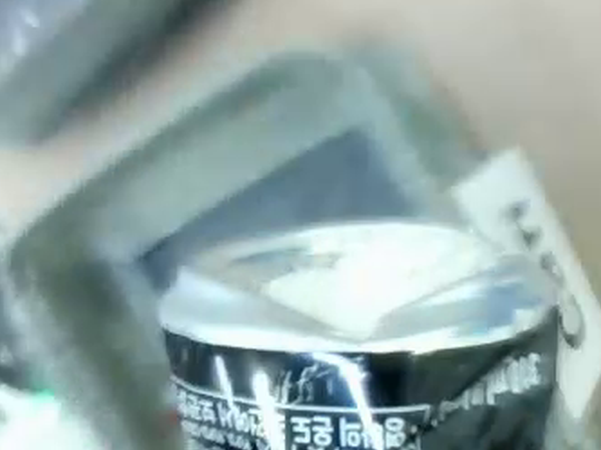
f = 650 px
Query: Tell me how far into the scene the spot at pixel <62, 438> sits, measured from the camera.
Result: Approx. 57.3 centimeters.
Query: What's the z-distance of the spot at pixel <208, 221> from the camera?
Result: Approx. 35.6 centimeters.
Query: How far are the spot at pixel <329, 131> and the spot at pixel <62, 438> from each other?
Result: Approx. 42.8 centimeters.
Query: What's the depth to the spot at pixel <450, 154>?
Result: Approx. 27.9 centimeters.
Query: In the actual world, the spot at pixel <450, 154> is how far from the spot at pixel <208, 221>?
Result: Approx. 14.1 centimeters.
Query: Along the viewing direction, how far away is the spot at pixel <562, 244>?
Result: Approx. 29.6 centimeters.
